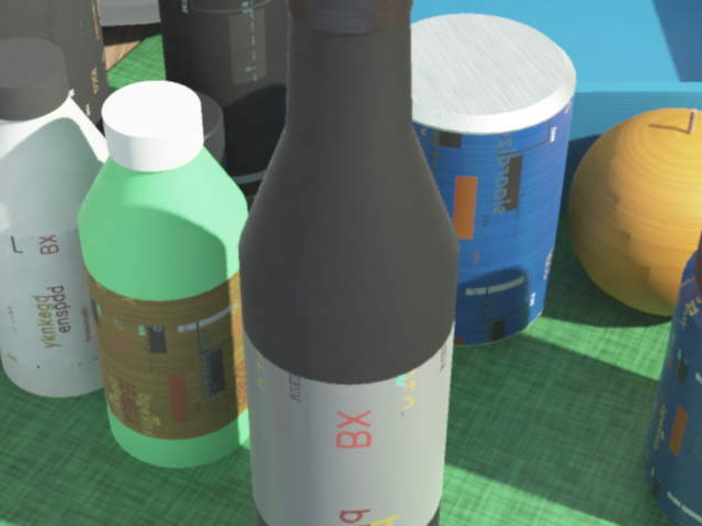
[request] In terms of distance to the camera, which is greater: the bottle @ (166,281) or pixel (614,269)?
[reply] pixel (614,269)
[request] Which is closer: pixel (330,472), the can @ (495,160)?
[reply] pixel (330,472)
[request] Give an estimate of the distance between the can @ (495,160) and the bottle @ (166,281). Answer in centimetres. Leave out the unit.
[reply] 12.2
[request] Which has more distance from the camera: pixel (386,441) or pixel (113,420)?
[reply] pixel (113,420)
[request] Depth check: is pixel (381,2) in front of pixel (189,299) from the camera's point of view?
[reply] yep
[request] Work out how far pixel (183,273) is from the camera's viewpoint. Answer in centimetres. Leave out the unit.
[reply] 43.8
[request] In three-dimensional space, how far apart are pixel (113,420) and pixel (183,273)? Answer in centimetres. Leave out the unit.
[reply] 8.7
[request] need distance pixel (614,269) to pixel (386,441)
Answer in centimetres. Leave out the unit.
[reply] 17.2
